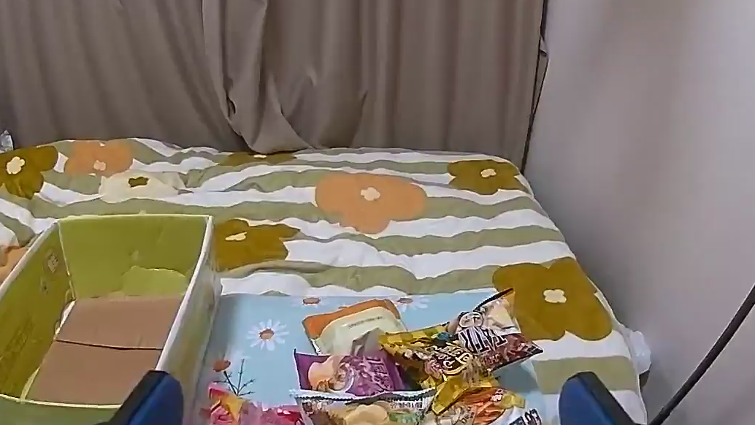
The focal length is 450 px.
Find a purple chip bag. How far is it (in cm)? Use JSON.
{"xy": [360, 375], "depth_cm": 40.7}
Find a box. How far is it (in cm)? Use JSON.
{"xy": [80, 316], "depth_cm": 54.5}
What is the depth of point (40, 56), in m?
1.248
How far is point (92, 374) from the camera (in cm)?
47.5
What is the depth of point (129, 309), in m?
0.570
